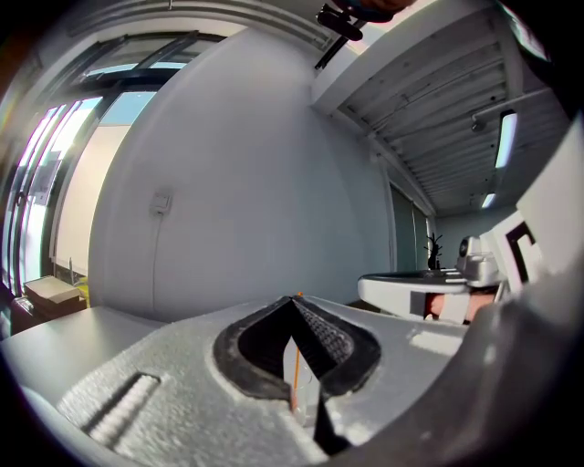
What depth would a depth sensor at the camera report for the spot at pixel [337, 114] (centimeters)? 109.7
How much distance separates the camera from the spot at pixel [187, 199] (centimeters)? 53.3
From the spot at pixel [364, 187], how far is the spot at pixel [187, 199] (centimeters)? 137.9
